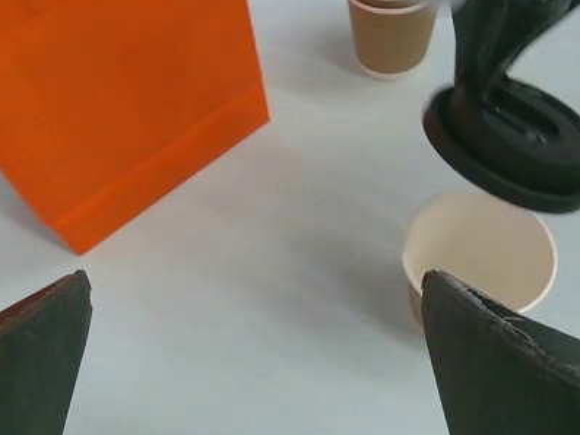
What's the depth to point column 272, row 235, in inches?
18.2
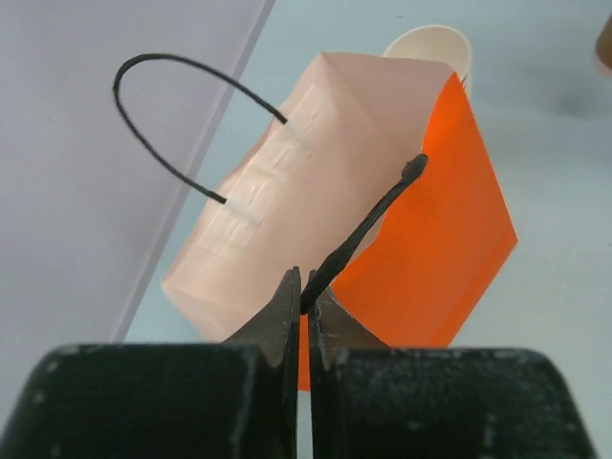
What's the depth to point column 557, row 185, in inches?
16.7
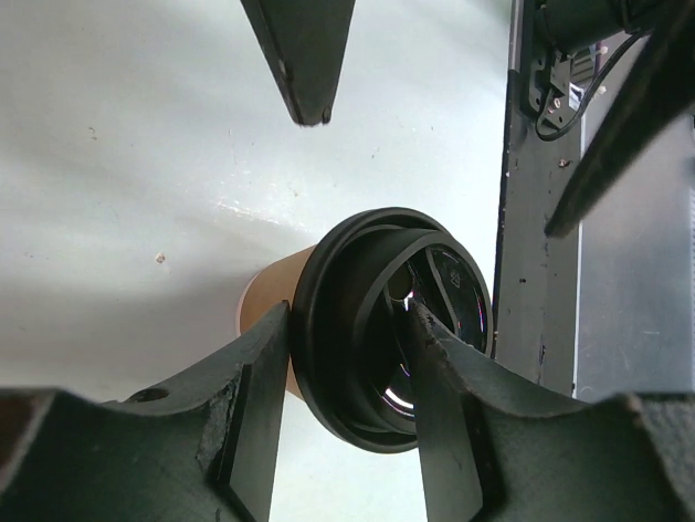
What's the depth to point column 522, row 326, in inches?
13.8
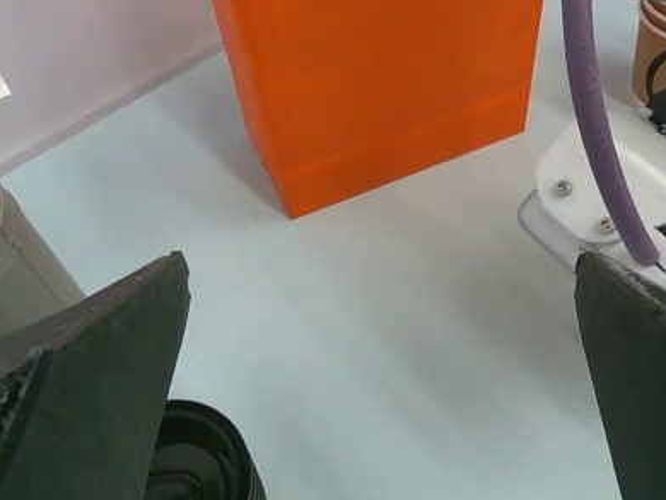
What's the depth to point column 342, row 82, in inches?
16.7
